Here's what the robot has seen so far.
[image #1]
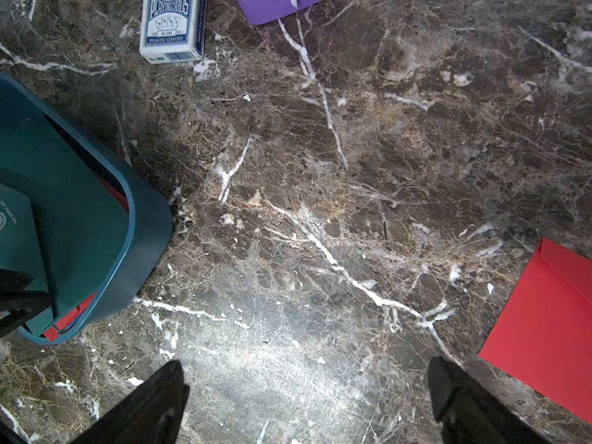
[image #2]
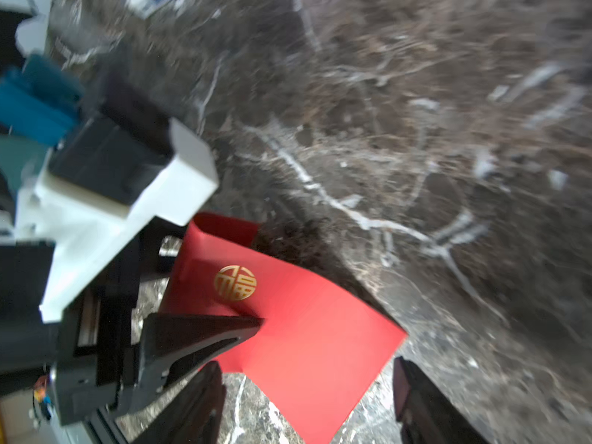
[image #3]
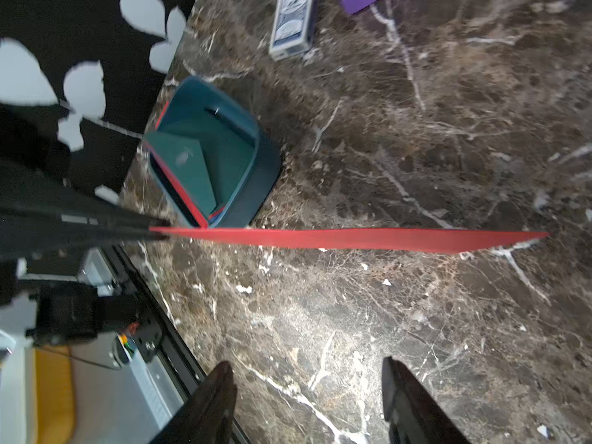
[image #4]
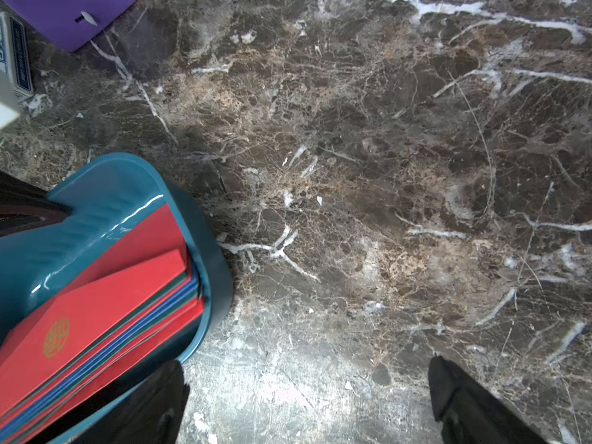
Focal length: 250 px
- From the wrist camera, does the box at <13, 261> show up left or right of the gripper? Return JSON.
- {"value": "left"}
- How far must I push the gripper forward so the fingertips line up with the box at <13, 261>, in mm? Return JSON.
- {"value_mm": 129}
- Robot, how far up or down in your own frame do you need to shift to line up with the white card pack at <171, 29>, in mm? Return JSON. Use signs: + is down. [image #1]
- {"down_mm": -146}
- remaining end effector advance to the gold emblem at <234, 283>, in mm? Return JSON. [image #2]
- {"value_mm": 63}
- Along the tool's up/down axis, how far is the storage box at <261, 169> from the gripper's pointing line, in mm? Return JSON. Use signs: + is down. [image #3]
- {"down_mm": -10}
